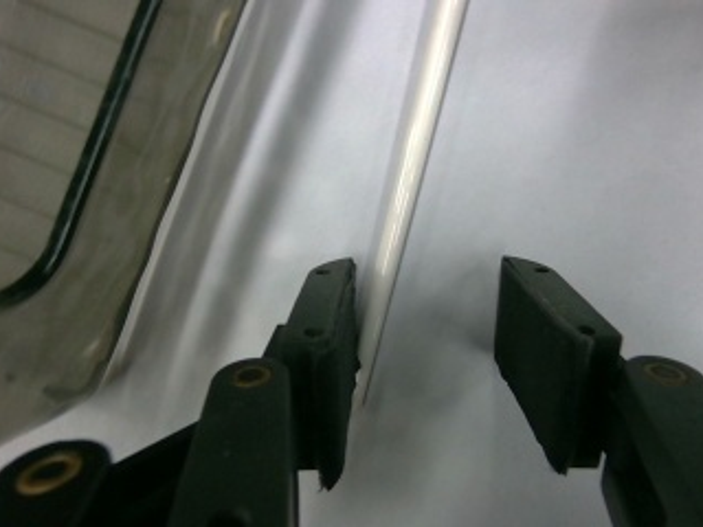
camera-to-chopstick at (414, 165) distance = 0.105 m.
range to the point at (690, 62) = 0.098 m.
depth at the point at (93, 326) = 0.096 m.
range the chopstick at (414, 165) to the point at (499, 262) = 0.029 m.
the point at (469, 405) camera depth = 0.108 m.
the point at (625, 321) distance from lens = 0.103 m.
